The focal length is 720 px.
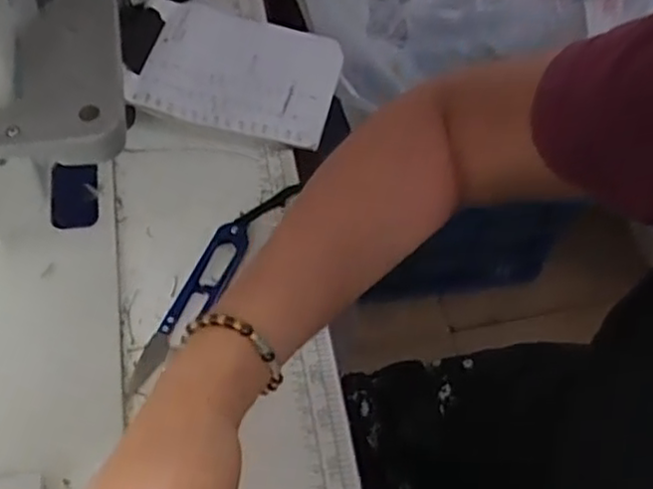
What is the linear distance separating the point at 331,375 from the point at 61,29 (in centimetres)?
24.2

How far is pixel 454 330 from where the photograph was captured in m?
1.397

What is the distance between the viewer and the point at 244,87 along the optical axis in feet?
1.630

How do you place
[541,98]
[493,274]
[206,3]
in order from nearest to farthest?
[541,98], [206,3], [493,274]

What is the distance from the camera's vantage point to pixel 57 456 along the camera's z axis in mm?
364

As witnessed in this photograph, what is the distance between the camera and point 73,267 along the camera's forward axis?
1.385 ft

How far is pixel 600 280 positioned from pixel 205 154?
1.081 metres

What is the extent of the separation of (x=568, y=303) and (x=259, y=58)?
1.044m

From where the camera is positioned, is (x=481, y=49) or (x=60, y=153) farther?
(x=481, y=49)

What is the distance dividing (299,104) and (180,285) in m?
0.157

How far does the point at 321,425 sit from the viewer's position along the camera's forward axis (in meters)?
0.380

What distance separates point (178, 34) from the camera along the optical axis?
1.679 ft

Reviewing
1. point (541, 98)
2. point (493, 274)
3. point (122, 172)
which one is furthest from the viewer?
point (493, 274)

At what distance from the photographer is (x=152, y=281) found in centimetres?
42.8

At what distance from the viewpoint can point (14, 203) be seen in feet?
1.371

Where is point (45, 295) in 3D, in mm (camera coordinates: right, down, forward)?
(-165, 30, 415)

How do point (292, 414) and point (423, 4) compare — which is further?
point (423, 4)

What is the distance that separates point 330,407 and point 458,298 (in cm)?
101.9

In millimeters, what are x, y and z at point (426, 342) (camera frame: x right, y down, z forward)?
(190, 186, 1370)

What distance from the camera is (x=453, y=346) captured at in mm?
1399

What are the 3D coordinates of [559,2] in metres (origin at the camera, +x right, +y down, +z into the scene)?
(0.277, -0.288, 0.865)

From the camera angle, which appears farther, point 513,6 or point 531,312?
point 531,312

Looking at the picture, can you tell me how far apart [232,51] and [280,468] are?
0.973ft
